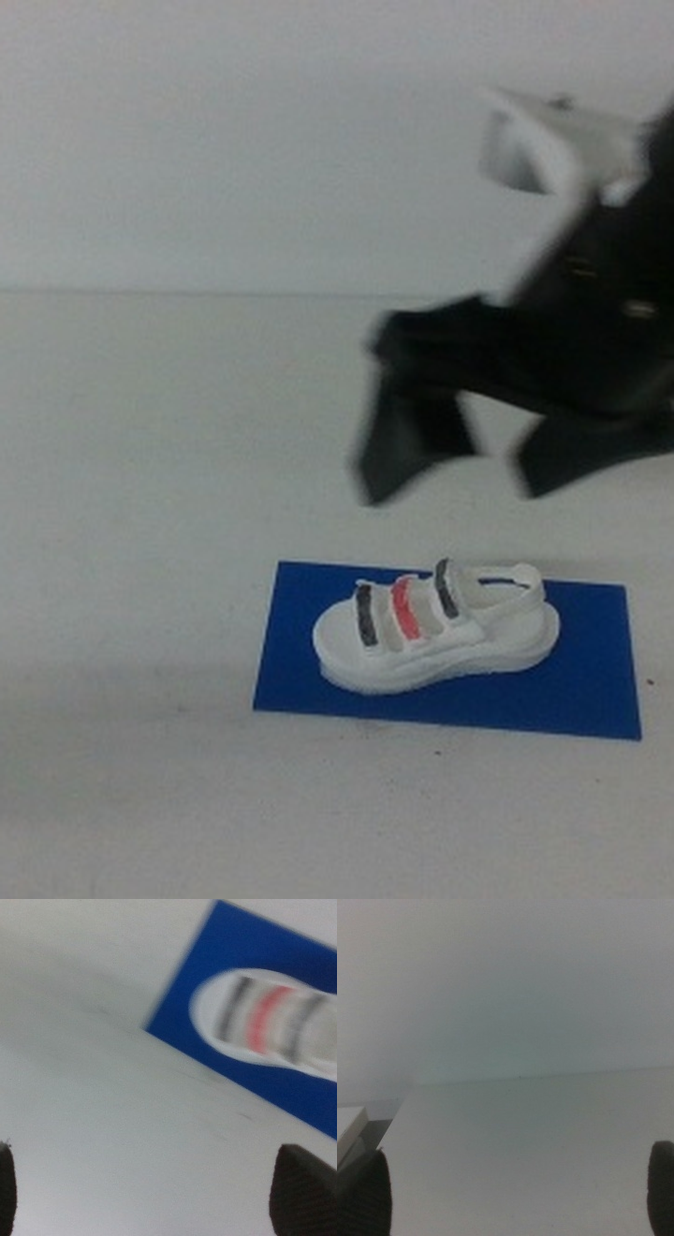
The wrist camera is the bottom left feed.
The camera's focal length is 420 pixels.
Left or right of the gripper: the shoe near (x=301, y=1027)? right
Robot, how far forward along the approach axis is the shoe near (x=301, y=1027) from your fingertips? 12.6 centimetres
